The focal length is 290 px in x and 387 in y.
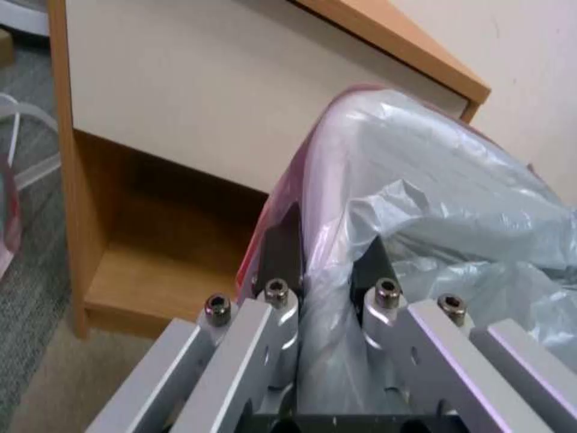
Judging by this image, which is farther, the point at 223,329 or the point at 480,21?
the point at 480,21

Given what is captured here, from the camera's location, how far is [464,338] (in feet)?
0.237

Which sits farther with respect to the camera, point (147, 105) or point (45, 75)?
point (45, 75)

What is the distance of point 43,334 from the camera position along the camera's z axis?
1.424 ft

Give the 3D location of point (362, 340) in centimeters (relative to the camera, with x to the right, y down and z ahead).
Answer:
(2.5, 3.1, 9.9)

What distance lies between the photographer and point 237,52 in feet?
0.838

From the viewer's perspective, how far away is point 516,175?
14.1 centimetres

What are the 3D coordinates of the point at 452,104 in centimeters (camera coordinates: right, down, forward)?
(16.1, -8.2, 28.5)

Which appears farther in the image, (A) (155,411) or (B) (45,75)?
(B) (45,75)

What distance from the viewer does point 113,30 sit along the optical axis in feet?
0.789

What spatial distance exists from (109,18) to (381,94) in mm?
229

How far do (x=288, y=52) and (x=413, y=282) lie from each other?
18.6cm

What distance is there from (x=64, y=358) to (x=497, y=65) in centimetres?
90.9

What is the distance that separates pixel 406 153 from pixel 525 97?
76.8cm

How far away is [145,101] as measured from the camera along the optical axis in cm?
27.8

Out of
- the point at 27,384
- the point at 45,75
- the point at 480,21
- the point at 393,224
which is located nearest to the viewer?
the point at 393,224

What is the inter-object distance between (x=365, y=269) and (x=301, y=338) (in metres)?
0.029

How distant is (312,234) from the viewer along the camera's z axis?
0.112 meters

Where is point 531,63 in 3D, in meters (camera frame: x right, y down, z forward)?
(0.534, -0.253, 0.638)

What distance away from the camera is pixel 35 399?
389 mm

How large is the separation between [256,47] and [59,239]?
1.626 ft

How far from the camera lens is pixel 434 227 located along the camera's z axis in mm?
131

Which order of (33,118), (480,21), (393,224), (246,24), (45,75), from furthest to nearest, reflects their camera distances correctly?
1. (45,75)
2. (33,118)
3. (480,21)
4. (246,24)
5. (393,224)
